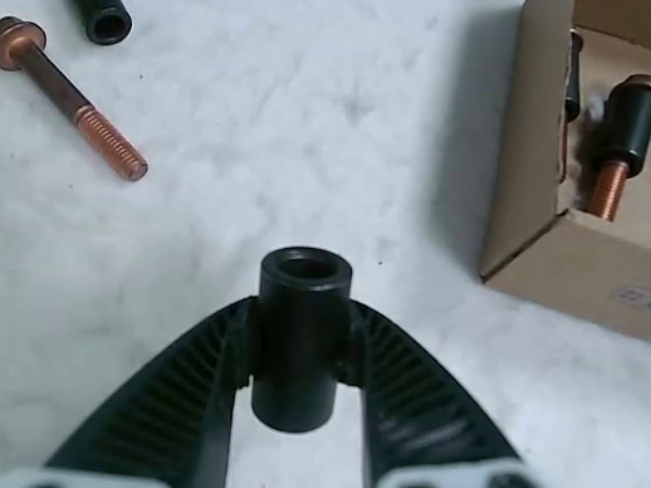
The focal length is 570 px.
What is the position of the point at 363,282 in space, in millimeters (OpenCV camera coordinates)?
(13, 13, 191)

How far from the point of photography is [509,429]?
0.581 feet

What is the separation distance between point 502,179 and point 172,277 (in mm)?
122

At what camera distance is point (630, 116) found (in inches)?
8.73

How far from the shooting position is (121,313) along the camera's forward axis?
6.89 inches

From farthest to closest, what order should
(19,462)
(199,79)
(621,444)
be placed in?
(199,79) > (621,444) > (19,462)

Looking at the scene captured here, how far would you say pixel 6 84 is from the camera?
0.206 meters

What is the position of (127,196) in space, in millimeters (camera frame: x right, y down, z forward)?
(-68, -16, 193)

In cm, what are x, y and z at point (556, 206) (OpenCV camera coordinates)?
(6.4, -1.0, 16.1)

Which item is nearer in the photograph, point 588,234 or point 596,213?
point 588,234

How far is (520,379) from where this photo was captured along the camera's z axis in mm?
184

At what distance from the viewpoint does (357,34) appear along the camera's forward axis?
0.788 feet

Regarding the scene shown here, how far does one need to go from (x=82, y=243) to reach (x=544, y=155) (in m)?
0.150

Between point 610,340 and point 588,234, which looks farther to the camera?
point 610,340

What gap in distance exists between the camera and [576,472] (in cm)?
17.4

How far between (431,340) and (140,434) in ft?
0.376

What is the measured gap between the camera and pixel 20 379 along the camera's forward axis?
16.3 centimetres

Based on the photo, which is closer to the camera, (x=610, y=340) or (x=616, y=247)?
(x=616, y=247)

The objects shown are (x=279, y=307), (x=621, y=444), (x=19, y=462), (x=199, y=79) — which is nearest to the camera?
(x=279, y=307)

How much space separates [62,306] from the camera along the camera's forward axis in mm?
173

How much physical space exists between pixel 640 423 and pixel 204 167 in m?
0.164

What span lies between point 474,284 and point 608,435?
0.195ft

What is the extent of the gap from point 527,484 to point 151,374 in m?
0.065
